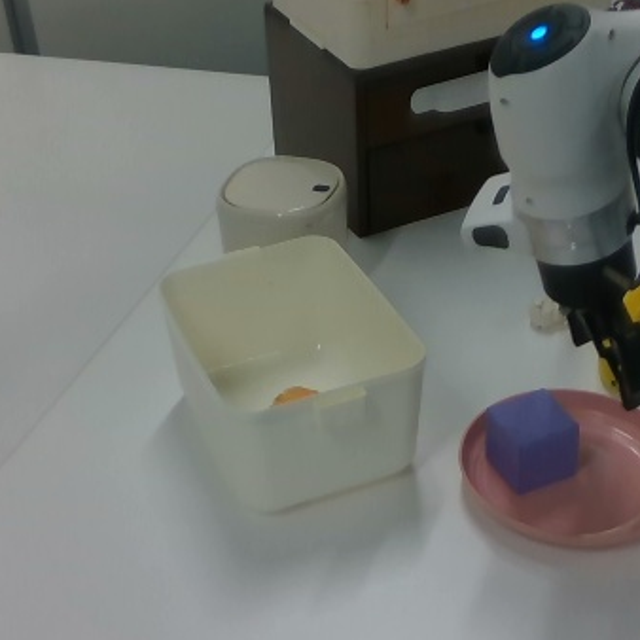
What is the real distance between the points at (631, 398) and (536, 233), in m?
0.184
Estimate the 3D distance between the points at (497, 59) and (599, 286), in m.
0.206
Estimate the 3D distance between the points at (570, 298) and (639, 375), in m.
0.088
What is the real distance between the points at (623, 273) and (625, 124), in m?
0.140
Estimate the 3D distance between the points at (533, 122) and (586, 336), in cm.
31.0
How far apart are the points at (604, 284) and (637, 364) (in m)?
0.070
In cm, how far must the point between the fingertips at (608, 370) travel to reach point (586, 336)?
4.3
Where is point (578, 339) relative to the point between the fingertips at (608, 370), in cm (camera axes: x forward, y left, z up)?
2.9, 1.9, 2.7
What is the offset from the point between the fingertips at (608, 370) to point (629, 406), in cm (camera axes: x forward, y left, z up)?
-4.1, -0.6, -2.9
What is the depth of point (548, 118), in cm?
77.8
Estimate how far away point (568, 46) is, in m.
0.756
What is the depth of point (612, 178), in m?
0.828
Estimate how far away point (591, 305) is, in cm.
90.5
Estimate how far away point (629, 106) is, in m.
0.786
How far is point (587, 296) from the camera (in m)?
0.898
